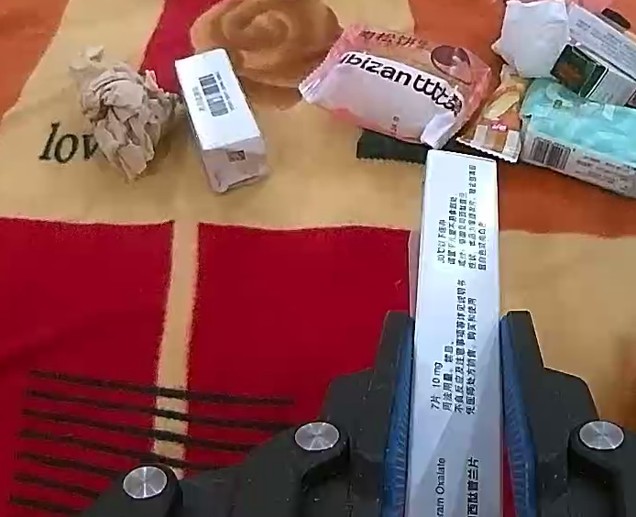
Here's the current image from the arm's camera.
Query: So how far away from us is pixel (x=568, y=320) in this picture? Round it.
Result: approx. 9 inches
Query: Tell me the depth offset from pixel (x=368, y=401) to pixel (x=389, y=220). Round it.
Result: approx. 6 inches
Query: Report the depth value at pixel (x=619, y=95). Round it.
Result: approx. 11 inches
Query: Distance, pixel (x=619, y=95) to pixel (x=286, y=111)? Round it.
Result: approx. 7 inches
Query: Tell which is farther away: pixel (x=286, y=111) or pixel (x=16, y=231).
Result: pixel (x=286, y=111)
